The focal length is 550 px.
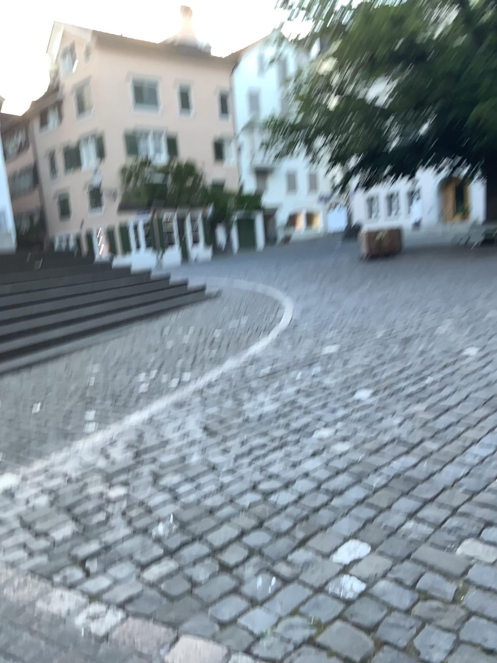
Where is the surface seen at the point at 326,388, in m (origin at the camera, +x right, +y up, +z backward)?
(0.63, -0.51, -4.37)

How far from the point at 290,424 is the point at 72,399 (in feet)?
6.28

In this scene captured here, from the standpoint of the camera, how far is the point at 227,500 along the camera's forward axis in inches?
110

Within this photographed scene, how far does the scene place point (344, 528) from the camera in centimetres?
245

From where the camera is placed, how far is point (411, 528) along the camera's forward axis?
2.39 meters

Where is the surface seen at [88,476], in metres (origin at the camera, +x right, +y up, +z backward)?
(-0.95, -0.90, -3.26)

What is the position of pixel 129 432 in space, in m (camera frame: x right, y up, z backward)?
(-0.82, -0.75, -3.83)

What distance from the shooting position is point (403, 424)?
3533mm

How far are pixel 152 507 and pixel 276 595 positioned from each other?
969 mm

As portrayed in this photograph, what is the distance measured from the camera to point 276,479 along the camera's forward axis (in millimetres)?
2982

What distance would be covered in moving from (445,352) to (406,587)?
3.13 meters

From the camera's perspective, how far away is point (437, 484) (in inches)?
108

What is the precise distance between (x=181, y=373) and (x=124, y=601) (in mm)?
2888

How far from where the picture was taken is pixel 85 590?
2.15 meters

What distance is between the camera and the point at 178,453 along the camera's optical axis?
346 cm

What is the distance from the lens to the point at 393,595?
1.97 meters

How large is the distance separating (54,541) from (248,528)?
91cm

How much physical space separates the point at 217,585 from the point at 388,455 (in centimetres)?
136
